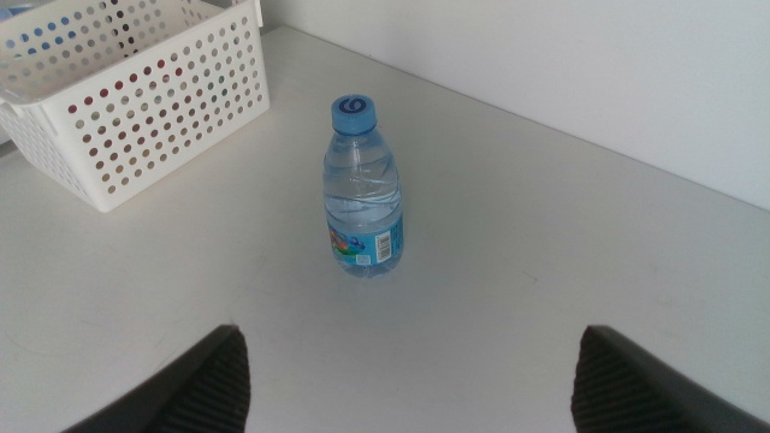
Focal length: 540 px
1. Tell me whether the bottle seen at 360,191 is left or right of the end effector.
left
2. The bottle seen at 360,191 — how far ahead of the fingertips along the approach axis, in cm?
29.3
